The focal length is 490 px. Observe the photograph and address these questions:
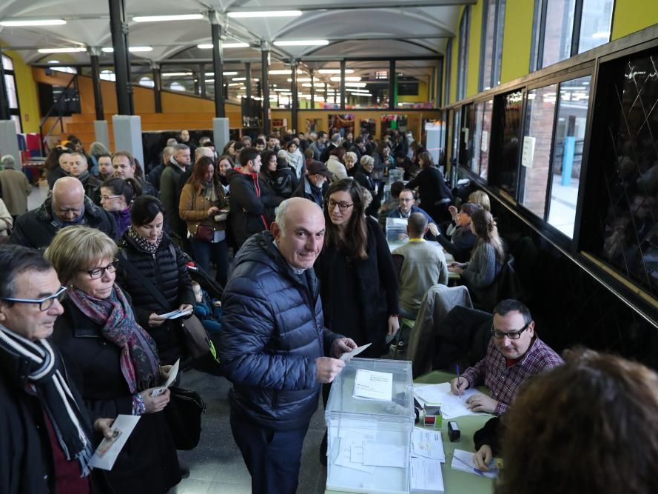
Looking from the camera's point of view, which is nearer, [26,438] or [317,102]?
[26,438]

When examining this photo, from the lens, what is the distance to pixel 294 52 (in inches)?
739

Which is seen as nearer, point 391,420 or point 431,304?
point 391,420

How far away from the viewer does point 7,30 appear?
47.7ft

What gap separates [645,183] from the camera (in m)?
2.77

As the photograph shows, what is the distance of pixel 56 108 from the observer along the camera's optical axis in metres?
21.4

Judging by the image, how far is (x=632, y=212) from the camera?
2.93 metres

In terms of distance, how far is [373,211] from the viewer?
287 inches

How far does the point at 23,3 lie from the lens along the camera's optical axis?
36.7 feet

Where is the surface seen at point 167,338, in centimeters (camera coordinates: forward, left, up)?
(287, 96, -54)

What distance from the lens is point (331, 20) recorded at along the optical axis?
1639cm

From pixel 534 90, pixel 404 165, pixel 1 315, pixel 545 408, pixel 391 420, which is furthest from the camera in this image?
pixel 404 165

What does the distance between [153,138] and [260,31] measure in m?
6.31

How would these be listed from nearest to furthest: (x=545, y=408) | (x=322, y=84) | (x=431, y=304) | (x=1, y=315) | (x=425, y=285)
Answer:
1. (x=545, y=408)
2. (x=1, y=315)
3. (x=431, y=304)
4. (x=425, y=285)
5. (x=322, y=84)

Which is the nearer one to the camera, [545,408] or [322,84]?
[545,408]

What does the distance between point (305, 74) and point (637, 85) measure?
21279 mm

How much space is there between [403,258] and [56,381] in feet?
9.52

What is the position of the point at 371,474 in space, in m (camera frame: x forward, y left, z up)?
(1.84, -0.16, -0.86)

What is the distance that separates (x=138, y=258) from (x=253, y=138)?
9195 millimetres

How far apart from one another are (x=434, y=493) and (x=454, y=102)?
41.4 ft

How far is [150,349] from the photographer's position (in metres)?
2.27

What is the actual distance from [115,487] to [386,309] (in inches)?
66.8

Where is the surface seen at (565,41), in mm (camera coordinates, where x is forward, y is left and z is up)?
(4498, -2171, 1892)
